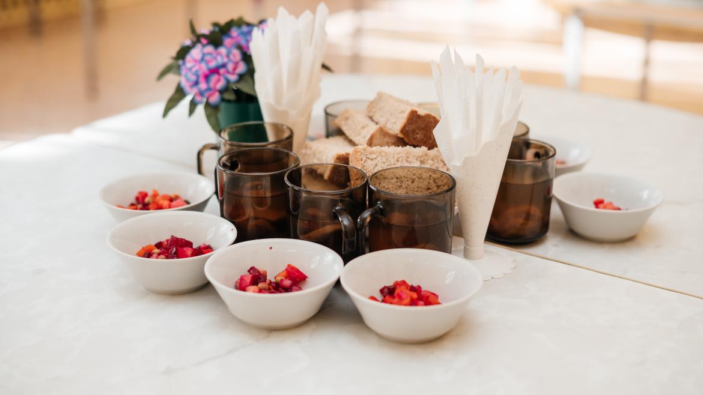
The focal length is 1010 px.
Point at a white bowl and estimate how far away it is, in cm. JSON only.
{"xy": [413, 272], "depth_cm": 92.6}
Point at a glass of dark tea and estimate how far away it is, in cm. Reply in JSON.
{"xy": [524, 193], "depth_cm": 102.6}
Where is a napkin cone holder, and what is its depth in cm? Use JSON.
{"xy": [483, 202], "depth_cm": 98.4}
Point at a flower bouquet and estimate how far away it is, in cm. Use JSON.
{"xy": [217, 74], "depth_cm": 122.5}
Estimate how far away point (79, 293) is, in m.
0.964
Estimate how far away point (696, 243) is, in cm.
106.9
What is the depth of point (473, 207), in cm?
98.9
